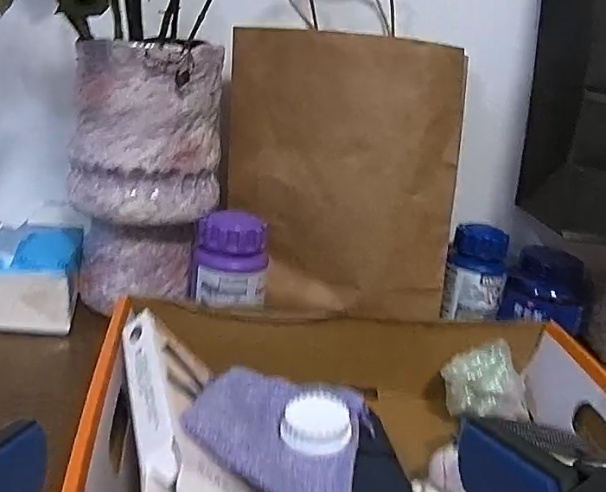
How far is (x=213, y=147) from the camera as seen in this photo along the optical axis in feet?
1.728

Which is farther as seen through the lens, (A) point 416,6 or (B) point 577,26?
(A) point 416,6

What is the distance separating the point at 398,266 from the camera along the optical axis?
1.842ft

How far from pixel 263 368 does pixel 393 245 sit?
0.168m

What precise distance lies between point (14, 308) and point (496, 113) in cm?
47.4

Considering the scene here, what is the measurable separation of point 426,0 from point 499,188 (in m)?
0.197

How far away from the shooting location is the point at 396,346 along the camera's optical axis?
1.533 ft

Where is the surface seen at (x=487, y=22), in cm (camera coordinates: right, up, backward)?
(17.8, 21.3, -57.3)

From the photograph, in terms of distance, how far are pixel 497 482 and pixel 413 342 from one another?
353 millimetres

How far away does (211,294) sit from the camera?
0.516 meters

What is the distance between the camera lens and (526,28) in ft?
1.885

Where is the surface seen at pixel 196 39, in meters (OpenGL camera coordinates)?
(-0.093, 0.186, -0.554)

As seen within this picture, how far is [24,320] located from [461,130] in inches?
16.15

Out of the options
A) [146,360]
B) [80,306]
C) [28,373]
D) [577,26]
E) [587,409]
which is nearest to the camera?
[146,360]

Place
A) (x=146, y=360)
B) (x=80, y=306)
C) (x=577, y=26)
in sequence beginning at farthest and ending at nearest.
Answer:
(x=80, y=306) > (x=577, y=26) > (x=146, y=360)

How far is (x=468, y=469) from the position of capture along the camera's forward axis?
132mm

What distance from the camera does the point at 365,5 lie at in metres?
0.568

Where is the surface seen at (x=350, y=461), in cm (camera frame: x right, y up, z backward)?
(2.7, -11.7, -33.8)

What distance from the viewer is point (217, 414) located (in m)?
0.308

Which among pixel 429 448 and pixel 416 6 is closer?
pixel 429 448

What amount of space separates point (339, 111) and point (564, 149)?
7.72 inches

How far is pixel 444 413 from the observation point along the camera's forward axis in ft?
1.532
